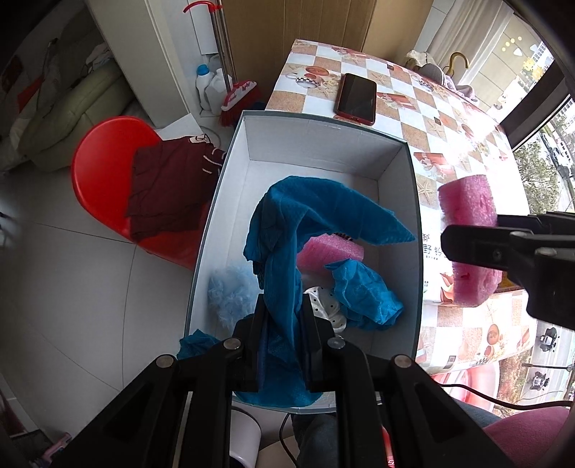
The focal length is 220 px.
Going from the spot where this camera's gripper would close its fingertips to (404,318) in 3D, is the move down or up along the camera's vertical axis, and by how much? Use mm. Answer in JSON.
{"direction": "down", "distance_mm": 38}

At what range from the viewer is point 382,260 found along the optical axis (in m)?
0.27

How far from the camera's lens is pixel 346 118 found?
34.3 centimetres

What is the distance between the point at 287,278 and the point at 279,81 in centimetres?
44.4

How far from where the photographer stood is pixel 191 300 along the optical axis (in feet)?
0.54

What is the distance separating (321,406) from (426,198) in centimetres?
34.0

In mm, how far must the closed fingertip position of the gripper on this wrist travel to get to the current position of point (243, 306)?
71

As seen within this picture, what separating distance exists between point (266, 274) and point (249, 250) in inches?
0.60

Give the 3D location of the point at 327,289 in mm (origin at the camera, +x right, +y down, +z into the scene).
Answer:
(49, 47, 228)

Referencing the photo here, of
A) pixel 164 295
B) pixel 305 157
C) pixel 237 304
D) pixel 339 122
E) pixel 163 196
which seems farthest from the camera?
pixel 164 295

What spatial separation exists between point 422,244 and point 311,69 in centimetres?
44.5

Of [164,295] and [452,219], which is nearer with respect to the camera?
[452,219]

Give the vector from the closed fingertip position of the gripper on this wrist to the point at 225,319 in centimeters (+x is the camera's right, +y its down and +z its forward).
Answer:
(-5.4, 3.6, 7.0)

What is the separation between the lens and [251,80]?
779mm

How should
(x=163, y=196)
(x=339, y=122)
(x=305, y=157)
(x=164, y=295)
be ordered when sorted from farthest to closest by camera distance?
(x=164, y=295) → (x=163, y=196) → (x=305, y=157) → (x=339, y=122)

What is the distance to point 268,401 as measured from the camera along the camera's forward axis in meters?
0.10

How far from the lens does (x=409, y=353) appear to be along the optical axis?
0.16 meters

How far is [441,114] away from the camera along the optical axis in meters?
0.37

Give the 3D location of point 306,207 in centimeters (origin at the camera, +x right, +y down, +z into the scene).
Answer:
(0.9, -1.5, 8.4)

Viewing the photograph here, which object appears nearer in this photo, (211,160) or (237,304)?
(237,304)

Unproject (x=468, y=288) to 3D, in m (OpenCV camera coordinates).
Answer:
(0.099, 0.023, 0.085)

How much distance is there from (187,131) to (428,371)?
1.02 metres

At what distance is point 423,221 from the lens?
299 millimetres

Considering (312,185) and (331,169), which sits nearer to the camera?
(312,185)

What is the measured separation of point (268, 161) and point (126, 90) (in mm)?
1311

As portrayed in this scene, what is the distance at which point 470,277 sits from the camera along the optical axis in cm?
8.4

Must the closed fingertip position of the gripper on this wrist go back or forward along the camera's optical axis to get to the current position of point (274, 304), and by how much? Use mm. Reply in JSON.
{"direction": "back", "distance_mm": 42}
